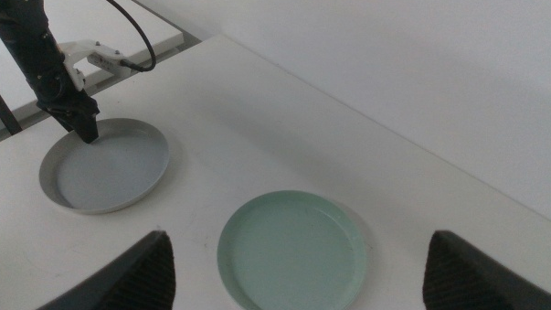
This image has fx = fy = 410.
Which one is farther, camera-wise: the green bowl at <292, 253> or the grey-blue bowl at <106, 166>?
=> grey-blue bowl
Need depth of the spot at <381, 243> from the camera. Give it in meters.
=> 0.553
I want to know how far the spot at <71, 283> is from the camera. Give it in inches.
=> 19.6
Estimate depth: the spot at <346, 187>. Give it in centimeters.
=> 61.6
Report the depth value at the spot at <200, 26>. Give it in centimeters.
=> 94.1
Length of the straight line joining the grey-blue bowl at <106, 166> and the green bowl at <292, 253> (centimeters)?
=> 31.3
